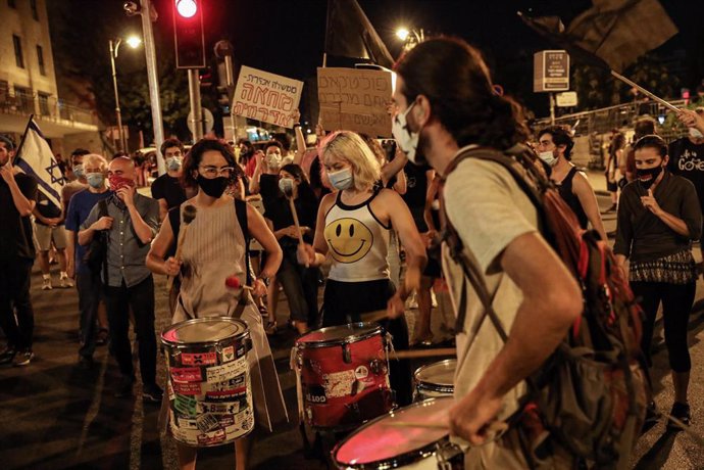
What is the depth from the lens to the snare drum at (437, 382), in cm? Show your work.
Edge pixels: (413, 379), (454, 379)
Physical size across the line of sight ≈ 19.9 cm
Apparent size = 454 - 413 = 41 px
Focal length ≈ 660 px
Depth = focal length × physical size / apparent size = 660 × 19.9 / 41 = 320.3 cm
